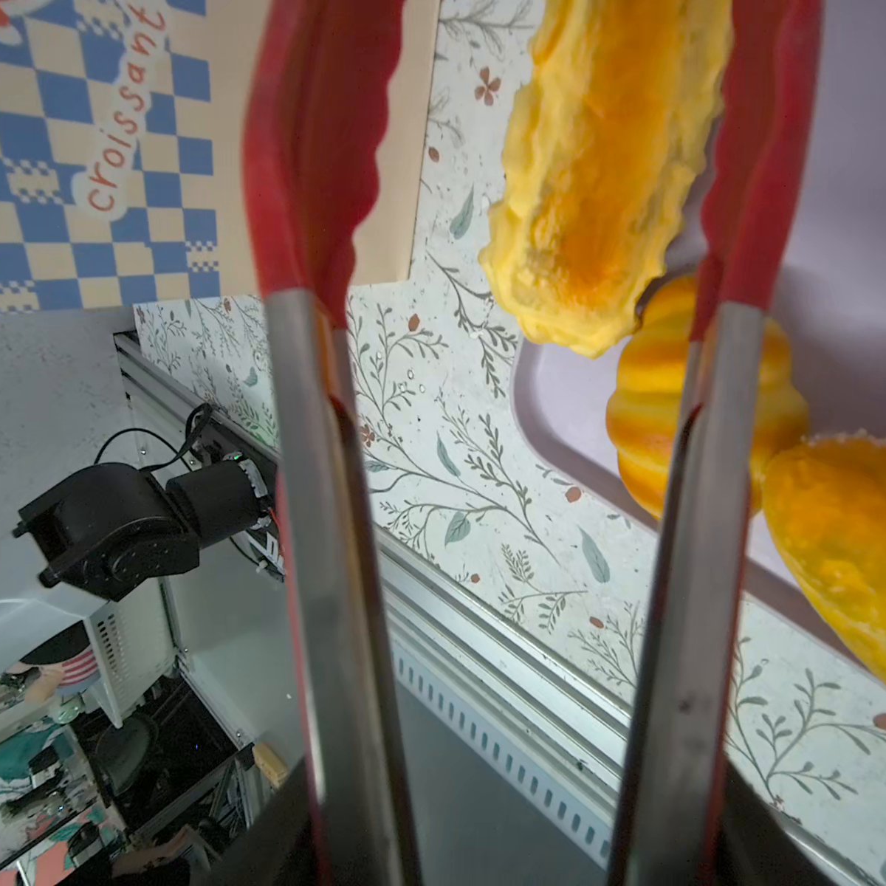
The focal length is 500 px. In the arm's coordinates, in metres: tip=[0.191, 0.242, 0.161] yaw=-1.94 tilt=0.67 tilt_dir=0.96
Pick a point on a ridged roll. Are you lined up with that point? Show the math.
Ridged roll: at (603, 153)
Going straight down, the gripper lands at: (725, 467)
Offset right in the image ≈ -0.038 m
Offset up in the image ≈ 0.106 m
Image right, in the arm's axes = (cos(yaw), sin(yaw)) = (cos(-1.94), sin(-1.94)) = (-0.361, -0.933)
Image up, in the arm's axes = (-sin(yaw), cos(yaw)) = (0.933, -0.361)
Move = offset right · image right + offset up · image up = -0.038 · (-0.361, -0.933) + 0.106 · (0.933, -0.361) = (0.113, -0.003) m
Target = tip + move = (0.191, 0.242) + (0.113, -0.003) = (0.304, 0.239) m
Distance to move = √(0.113² + (-0.003)²) = 0.113 m
Lined up (within 0.02 m)? 0.113 ≥ 0.02, so no
